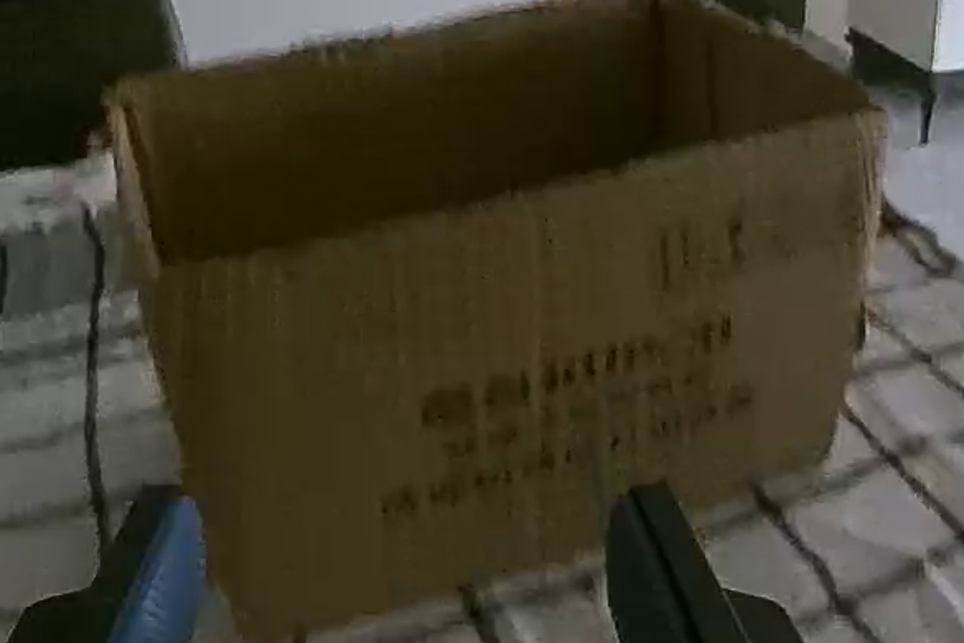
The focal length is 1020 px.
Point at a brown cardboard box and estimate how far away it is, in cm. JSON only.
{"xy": [475, 279], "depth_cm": 26.6}
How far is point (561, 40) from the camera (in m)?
0.40
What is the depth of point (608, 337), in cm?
29.1
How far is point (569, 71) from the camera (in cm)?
40.8
